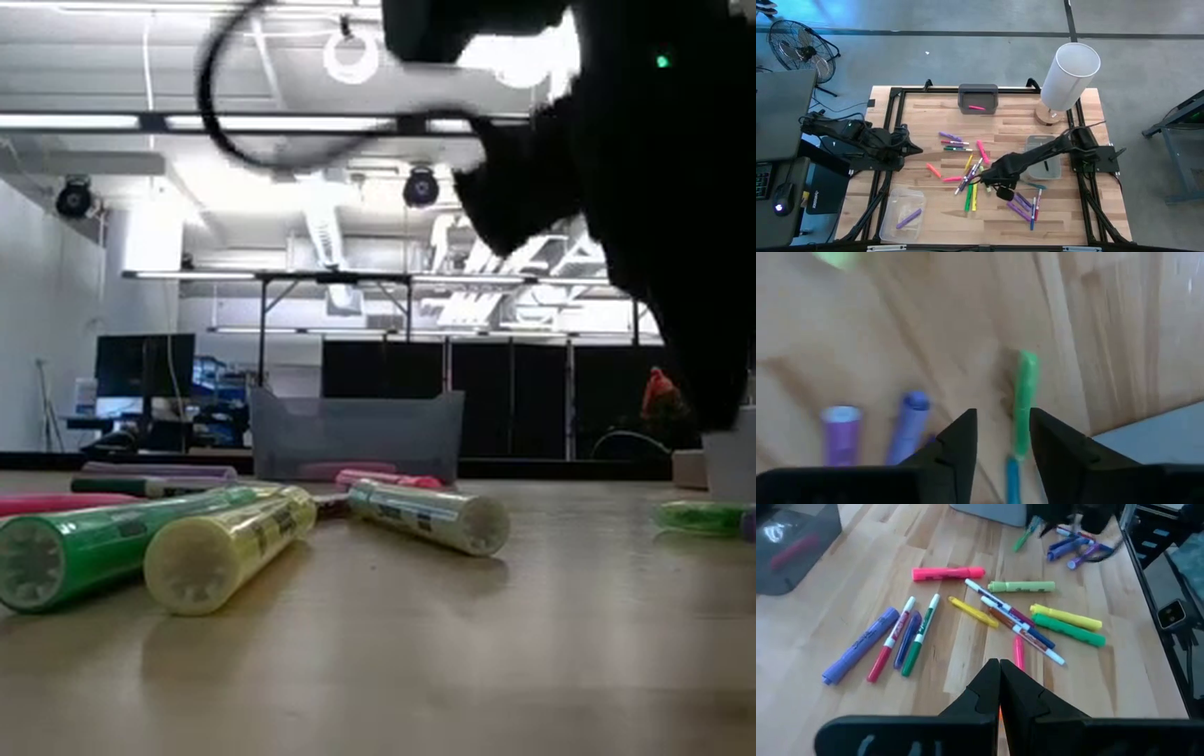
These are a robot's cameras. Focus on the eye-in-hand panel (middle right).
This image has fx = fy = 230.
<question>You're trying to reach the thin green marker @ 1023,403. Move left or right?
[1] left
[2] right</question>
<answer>[2]</answer>
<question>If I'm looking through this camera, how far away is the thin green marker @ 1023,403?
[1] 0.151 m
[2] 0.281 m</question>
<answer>[1]</answer>
